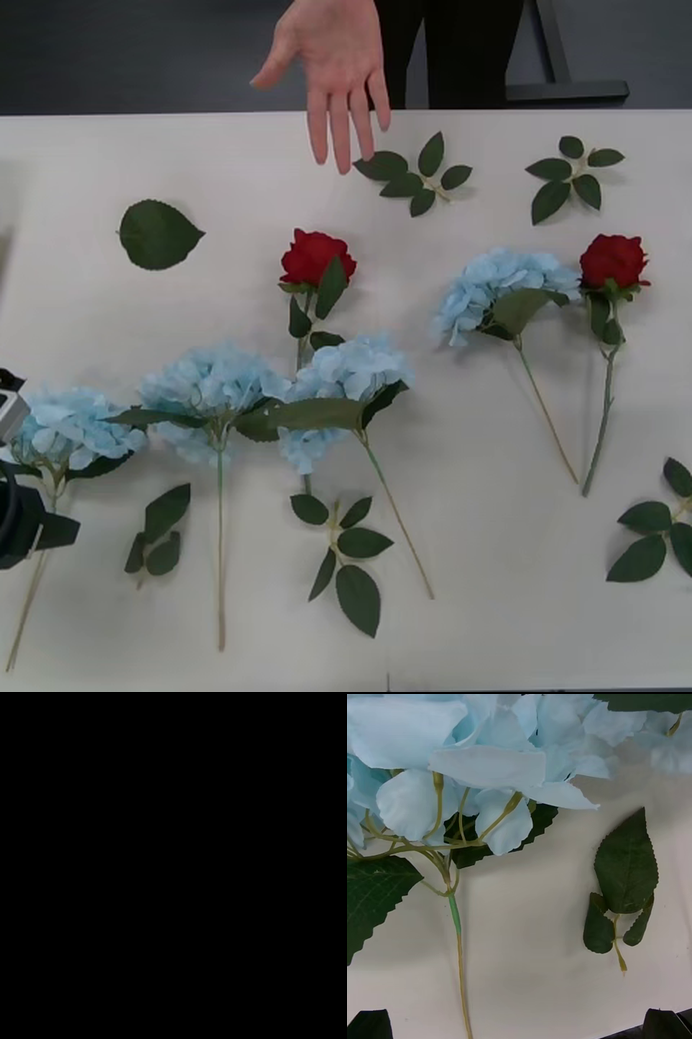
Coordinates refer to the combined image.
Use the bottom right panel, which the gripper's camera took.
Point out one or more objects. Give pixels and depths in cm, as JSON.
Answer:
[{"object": "sprig", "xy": [623, 879], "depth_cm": 19.3}]

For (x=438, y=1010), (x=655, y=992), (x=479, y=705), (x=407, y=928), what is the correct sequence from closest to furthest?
(x=479, y=705) → (x=407, y=928) → (x=438, y=1010) → (x=655, y=992)

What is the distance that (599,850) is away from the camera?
19.8cm

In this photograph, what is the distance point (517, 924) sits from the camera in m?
0.210

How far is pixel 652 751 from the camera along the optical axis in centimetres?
19.1

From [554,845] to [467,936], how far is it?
0.092m

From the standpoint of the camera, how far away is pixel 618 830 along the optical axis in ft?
0.652

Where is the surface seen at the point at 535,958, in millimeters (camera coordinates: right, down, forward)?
(13, 73, 221)

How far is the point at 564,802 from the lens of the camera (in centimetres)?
10.8

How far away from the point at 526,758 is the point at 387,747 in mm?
49

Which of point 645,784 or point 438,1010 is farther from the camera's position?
point 438,1010

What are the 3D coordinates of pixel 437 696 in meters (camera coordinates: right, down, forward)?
(-0.029, -0.061, 0.103)

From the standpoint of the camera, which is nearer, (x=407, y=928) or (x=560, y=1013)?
(x=407, y=928)

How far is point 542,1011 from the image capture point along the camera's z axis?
0.238m

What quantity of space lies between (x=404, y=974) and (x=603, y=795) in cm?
19.3

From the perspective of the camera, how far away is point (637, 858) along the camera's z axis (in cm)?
19.6

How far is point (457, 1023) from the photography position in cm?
22.7

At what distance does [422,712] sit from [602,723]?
12.8cm
